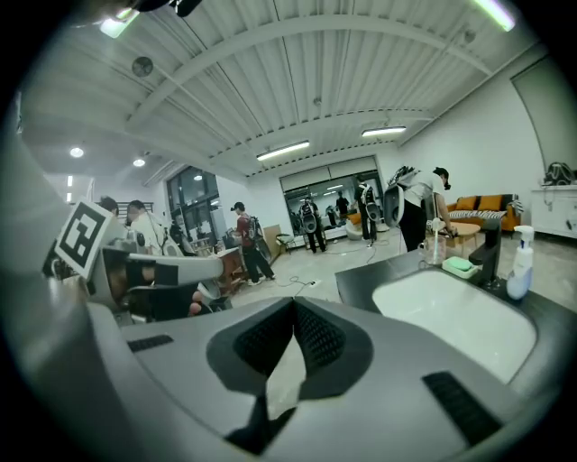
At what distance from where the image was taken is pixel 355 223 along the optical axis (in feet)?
11.930

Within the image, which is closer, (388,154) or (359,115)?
(359,115)

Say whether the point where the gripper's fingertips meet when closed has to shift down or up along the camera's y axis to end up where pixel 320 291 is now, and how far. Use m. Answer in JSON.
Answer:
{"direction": "down", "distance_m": 0.751}

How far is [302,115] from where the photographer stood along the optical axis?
79.90 inches

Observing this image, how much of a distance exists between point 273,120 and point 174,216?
6344 mm

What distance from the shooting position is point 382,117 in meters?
2.021

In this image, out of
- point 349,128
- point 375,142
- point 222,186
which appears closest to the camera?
point 349,128

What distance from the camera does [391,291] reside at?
13.64 inches

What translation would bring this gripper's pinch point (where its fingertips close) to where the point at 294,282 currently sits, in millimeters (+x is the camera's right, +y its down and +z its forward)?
(25, 787, 2015)

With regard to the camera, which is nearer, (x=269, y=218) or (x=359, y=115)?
(x=359, y=115)

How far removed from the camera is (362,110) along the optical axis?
200.2cm

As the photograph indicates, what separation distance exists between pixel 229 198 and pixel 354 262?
14.428 feet

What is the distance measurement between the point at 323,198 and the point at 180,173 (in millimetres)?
6668

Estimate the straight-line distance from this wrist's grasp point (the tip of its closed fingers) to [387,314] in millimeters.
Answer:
333

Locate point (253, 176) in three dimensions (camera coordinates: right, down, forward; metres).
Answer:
(-1.348, -1.862, 4.390)

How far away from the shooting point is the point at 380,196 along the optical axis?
4084mm

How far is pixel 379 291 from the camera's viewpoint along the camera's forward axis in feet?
1.231

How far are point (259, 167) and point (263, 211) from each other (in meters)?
1.437

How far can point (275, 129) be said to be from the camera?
7.508ft

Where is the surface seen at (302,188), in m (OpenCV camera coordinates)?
(0.313, -1.445, 4.491)

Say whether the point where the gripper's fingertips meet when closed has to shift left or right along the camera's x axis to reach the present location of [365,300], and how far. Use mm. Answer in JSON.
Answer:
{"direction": "right", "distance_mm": 225}

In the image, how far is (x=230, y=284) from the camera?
231.4cm

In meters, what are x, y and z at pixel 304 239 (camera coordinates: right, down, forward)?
(0.336, 0.265, 4.116)

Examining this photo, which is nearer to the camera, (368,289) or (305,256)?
(368,289)

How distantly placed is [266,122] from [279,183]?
7.794 ft

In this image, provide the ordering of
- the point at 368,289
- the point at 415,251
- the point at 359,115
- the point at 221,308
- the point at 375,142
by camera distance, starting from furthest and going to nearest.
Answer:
the point at 375,142, the point at 359,115, the point at 221,308, the point at 415,251, the point at 368,289

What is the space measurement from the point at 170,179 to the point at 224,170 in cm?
499.1
